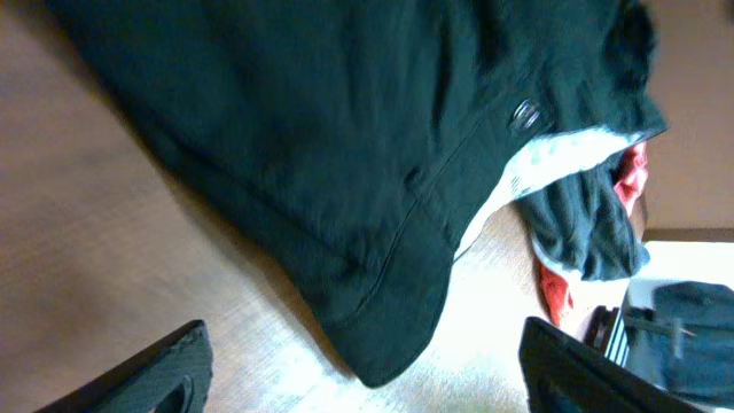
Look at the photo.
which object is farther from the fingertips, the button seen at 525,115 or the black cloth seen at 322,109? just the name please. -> The button.
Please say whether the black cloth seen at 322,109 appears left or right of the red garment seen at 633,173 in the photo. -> Left.
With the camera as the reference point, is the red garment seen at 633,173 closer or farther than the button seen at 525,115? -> Farther.
